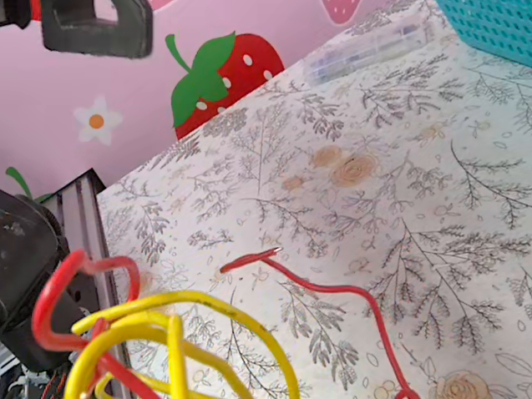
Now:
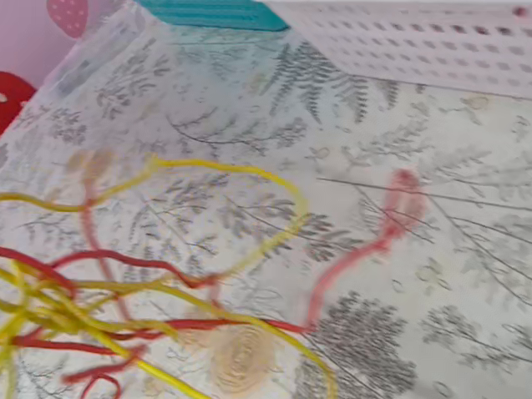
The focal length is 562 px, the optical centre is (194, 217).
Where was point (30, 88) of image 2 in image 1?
[280, 61]
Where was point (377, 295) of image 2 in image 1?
out of view
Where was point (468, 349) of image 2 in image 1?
out of view
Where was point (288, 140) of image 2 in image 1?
out of view
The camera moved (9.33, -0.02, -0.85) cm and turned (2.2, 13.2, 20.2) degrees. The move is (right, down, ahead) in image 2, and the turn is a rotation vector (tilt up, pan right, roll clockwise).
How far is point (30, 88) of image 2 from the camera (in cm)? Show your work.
In image 1: (280, 61)
Lens distortion: small, but non-square pixels can throw off triangulation
Estimated depth ≈ 76.2 cm
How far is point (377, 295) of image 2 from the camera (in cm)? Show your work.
In image 1: out of view, so can't triangulate
Estimated depth ≈ 26.8 cm
